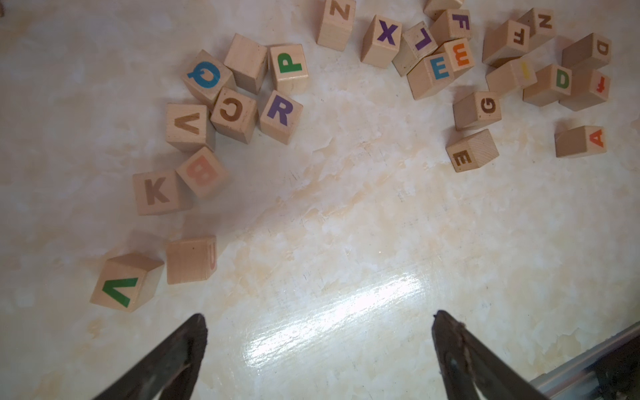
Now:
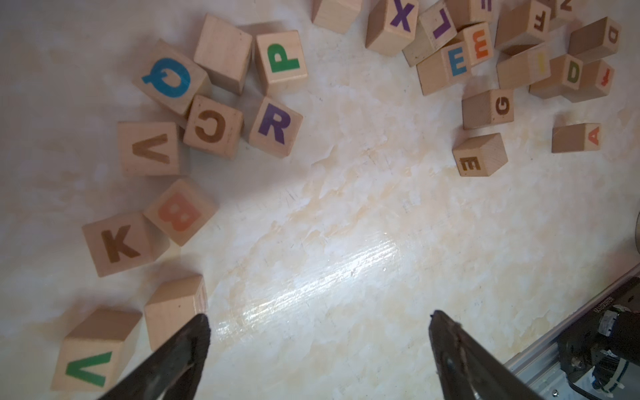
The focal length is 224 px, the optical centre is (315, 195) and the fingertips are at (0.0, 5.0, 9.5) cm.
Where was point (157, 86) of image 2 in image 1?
[197, 80]
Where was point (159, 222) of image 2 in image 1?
[187, 178]
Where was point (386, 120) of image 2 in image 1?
[380, 119]
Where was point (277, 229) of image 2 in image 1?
[280, 204]
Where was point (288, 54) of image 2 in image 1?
[293, 60]
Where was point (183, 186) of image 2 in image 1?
[207, 152]
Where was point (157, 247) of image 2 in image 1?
[184, 202]
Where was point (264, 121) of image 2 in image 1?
[272, 108]
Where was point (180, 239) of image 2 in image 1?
[200, 195]
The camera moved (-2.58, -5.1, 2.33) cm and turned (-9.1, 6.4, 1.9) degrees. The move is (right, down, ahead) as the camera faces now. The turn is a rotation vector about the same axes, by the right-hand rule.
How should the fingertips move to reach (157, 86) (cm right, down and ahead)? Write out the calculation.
In image 1: (197, 80)
Lens distortion: small
Without the rotation = (197, 80) rotated by (9.1, -6.4, -1.9) degrees = (142, 25)
Disparity in y = 25 - 86 = -61 px
Pixels from centre = 25 - 195 = -170 px
Depth = (focal length * move down - pixels from centre * move ahead) / disparity = (224 * (-5.1) - (-170) * 2.33) / (-61) = (-1142.4 - (-396.1)) / (-61) = -746.3 / (-61) = 12.2 cm
Right of the camera: about -8.6 cm
Down from the camera: about -5.6 cm
From the fingertips = (right, down, depth) - fingertips = (-8.6, -5.6, 12.2) - (0.0, 5.0, 9.5) = (-8.6, -10.6, 2.7) cm
Between the fingers? no
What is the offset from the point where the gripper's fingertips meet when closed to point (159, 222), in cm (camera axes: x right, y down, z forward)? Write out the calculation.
In image 1: (187, 178)
Lens distortion: small
Without the rotation = (187, 178) rotated by (9.1, -6.4, -1.9) degrees = (146, 144)
Disparity in y = 144 - 222 = -78 px
Pixels from centre = 144 - 195 = -51 px
Depth = (focal length * move down - pixels from centre * move ahead) / disparity = (224 * (-5.1) - (-51) * 2.33) / (-78) = (-1142.4 - (-118.83)) / (-78) = -1023.57 / (-78) = 13.1 cm
Right of the camera: about -9.1 cm
Down from the camera: about 1.4 cm
From the fingertips = (right, down, depth) - fingertips = (-9.1, 1.4, 13.1) - (0.0, 5.0, 9.5) = (-9.1, -3.6, 3.6) cm
Between the fingers? no
